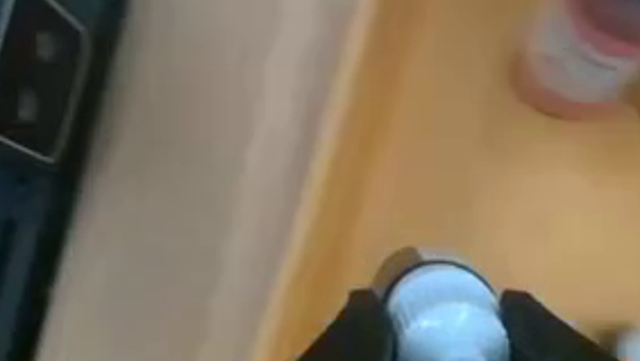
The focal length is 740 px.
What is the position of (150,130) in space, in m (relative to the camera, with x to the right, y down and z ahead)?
(-0.053, -0.015, 0.238)

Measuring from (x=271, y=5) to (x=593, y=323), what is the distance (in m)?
0.142

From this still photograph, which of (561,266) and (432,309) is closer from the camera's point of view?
(432,309)

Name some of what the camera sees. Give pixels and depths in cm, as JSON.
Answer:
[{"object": "tiny food coloring bottle", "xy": [445, 339], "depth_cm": 9.0}]

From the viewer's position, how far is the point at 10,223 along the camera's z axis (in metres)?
0.230

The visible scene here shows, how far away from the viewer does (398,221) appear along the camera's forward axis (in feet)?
0.735

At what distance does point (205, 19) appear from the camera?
24.4cm

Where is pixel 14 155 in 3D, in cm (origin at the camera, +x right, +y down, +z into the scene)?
(-8.1, -0.6, 20.3)

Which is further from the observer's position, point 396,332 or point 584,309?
point 584,309

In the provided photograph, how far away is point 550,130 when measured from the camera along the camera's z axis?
22.7 cm

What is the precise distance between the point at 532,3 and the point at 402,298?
6.38 inches

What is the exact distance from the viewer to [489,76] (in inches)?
9.08

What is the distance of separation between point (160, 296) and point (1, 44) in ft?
0.279

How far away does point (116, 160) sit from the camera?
0.778 feet

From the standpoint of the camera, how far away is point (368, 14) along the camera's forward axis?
7.27 inches

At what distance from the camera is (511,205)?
0.223m

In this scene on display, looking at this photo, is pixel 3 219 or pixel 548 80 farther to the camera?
pixel 3 219
